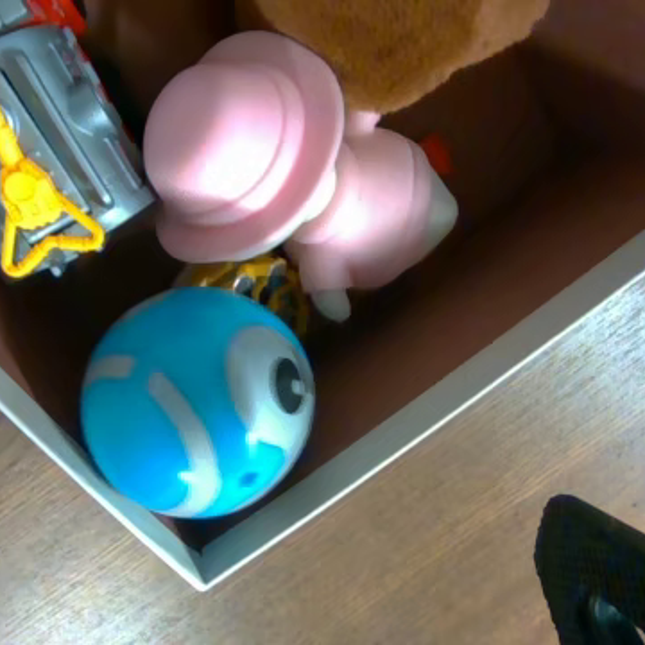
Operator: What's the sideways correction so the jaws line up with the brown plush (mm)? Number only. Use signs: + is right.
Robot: 34
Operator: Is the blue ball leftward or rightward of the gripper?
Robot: left
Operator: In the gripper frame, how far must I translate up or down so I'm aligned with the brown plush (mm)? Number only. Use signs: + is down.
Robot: -71
